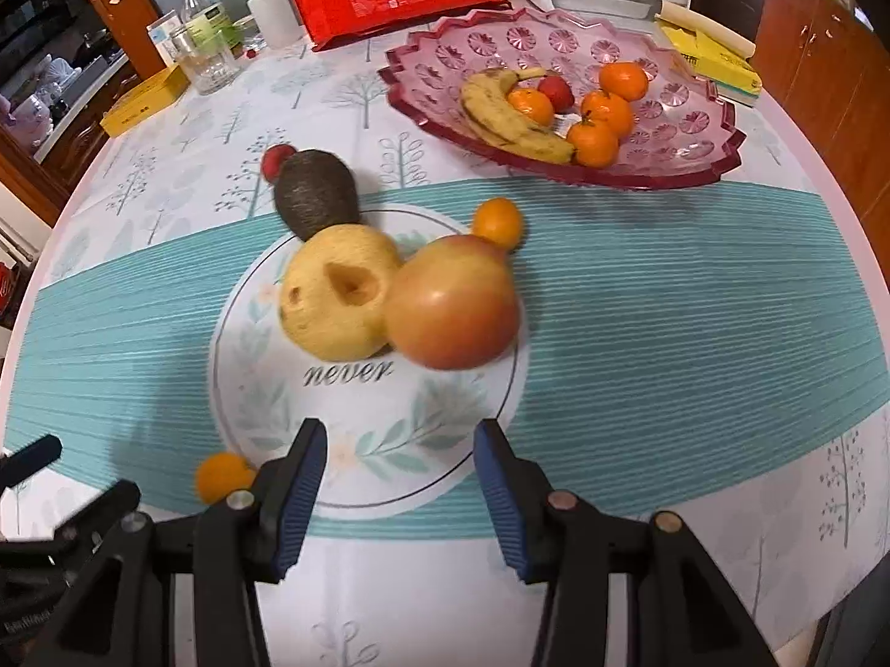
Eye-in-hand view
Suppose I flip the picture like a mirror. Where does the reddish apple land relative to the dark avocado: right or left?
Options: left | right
left
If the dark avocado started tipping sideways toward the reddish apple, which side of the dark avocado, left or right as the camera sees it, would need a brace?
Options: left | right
right
